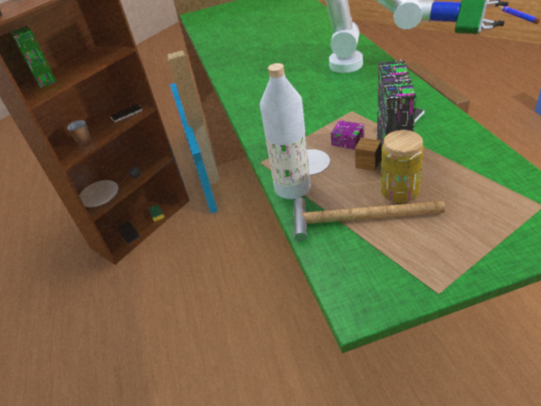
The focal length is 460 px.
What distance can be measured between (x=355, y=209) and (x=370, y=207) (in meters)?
0.033

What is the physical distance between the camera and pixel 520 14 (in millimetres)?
1292

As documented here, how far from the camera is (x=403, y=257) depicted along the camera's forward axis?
90.4cm

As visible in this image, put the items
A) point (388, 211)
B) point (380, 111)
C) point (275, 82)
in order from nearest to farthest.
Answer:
point (275, 82) < point (388, 211) < point (380, 111)

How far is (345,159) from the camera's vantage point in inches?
45.50

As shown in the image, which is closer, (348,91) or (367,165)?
(367,165)

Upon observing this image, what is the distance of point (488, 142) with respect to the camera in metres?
1.130

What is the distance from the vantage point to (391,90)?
3.141ft

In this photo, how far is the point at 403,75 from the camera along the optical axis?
994 mm

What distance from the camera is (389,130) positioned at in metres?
0.987

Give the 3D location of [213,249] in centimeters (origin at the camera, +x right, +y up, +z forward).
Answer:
(-27.4, -22.5, 221.3)

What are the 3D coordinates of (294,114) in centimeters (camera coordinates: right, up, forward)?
(4.9, 18.0, 93.3)

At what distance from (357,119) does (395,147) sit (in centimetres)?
36.9

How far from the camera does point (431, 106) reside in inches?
50.37

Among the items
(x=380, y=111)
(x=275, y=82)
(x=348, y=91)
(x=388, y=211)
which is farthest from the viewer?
(x=348, y=91)

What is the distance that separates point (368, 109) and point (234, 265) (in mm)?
1078

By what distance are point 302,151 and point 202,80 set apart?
4.947 ft

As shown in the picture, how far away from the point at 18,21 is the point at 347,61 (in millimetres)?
1247

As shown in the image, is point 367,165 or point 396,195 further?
point 367,165

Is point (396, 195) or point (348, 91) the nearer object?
point (396, 195)

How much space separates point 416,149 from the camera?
0.922m

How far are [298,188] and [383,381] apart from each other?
938mm

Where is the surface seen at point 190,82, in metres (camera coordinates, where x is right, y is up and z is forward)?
(-0.381, 0.571, 2.173)
